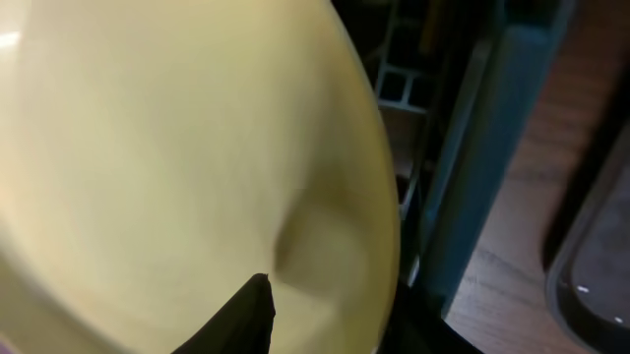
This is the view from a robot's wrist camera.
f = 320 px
Q: When you look at this picture and think about how far things are from the camera, which would you say is nearer, pixel (588,302) or pixel (459,264)?
A: pixel (459,264)
Q: How much distance separates the camera from pixel (555,142)? Spell it out.
A: fifteen centimetres
Q: Distance between pixel (611,296) and pixel (588,302) please
Spell it out.
A: one centimetre
Q: How far does pixel (90,128) lie from the point of view of this shot? Spell it out.
A: thirteen centimetres
Q: What's the range from the camera to pixel (48,102)? Spell it out.
A: thirteen centimetres
Q: What's the z-distance of pixel (112,17) from the camera? Spell it out.
A: eleven centimetres
Q: Checking: how far is pixel (611,296) from my camera right now? Spell it out.
A: sixteen centimetres
